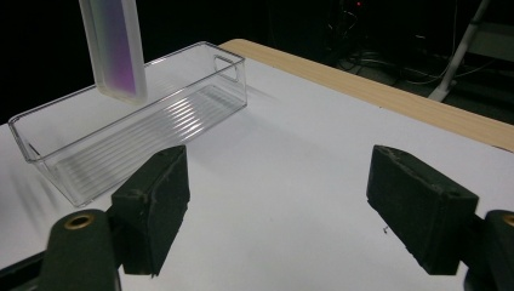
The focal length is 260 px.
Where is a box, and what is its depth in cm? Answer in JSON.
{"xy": [87, 136], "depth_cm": 24.8}
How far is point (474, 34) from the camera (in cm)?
125.6
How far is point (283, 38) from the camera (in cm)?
159.7
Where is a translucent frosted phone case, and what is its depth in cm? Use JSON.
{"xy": [109, 15], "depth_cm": 22.0}
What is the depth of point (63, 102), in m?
0.311
